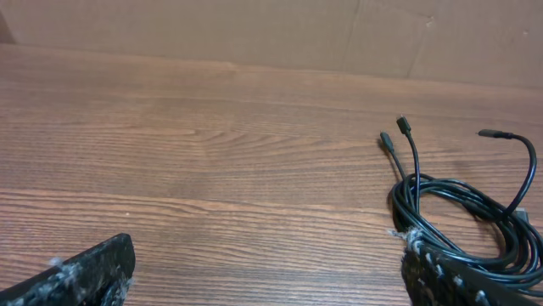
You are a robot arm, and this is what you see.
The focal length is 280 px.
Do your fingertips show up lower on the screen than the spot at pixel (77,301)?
no
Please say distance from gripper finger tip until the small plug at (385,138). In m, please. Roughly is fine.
0.33
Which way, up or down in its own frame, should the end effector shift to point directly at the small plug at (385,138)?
down
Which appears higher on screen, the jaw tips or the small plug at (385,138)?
the small plug at (385,138)
